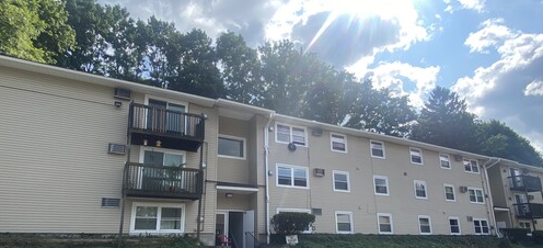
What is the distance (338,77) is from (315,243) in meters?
23.8

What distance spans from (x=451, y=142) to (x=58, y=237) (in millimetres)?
39617

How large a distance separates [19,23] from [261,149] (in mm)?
12187

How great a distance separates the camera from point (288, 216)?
1572cm

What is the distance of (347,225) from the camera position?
771 inches

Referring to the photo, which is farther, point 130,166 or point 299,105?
point 299,105

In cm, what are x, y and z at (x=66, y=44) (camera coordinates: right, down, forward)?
(-1217, -470, 2215)

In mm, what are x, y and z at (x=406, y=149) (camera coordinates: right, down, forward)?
(8846, 1687, 24173)

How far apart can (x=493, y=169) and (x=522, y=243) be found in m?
6.73

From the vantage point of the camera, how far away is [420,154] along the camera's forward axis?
24646mm

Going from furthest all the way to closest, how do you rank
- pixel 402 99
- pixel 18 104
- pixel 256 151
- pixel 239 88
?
pixel 402 99 → pixel 239 88 → pixel 256 151 → pixel 18 104

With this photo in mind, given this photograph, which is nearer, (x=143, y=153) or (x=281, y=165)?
(x=143, y=153)

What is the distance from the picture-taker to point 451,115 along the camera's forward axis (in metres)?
43.1

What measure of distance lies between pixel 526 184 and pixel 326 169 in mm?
19485

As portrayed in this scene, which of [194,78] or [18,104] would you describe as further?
[194,78]

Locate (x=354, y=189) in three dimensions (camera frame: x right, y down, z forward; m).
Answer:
(4.62, 3.64, 20.62)

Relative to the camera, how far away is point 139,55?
30.9 metres

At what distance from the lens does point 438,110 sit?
4366 centimetres

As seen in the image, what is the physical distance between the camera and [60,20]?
852 inches

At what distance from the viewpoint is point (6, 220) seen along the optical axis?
39.8 ft

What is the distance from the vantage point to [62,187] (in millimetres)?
13225

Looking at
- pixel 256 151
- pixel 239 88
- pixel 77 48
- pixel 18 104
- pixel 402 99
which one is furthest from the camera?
pixel 402 99

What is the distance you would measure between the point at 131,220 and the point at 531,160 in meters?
52.7
